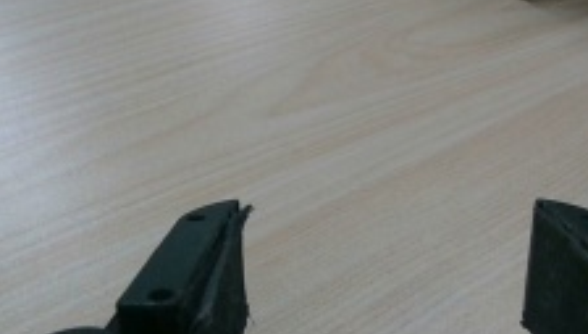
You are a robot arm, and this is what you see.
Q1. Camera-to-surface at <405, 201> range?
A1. 24.6 cm

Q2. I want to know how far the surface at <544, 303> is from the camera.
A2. 10.0 cm

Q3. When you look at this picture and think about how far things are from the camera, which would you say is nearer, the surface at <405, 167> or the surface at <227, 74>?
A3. the surface at <405, 167>

